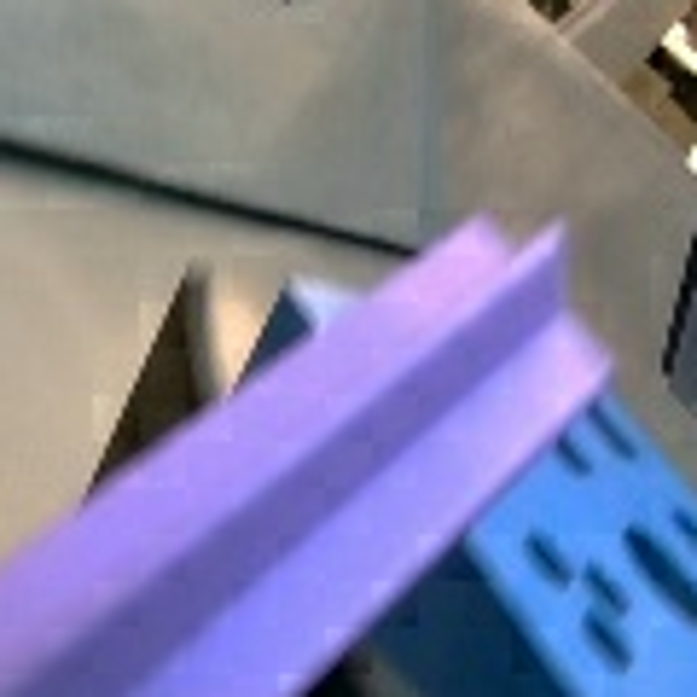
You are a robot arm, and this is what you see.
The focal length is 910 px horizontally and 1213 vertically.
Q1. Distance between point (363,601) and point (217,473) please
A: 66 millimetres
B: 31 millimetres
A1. B

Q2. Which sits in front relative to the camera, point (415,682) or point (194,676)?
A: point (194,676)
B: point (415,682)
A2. A

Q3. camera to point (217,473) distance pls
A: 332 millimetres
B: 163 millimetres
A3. B

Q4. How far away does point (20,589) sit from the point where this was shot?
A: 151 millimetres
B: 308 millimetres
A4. A

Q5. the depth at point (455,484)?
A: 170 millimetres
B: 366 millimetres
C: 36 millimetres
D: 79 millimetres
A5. A

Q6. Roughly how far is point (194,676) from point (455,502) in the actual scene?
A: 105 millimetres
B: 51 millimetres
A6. B

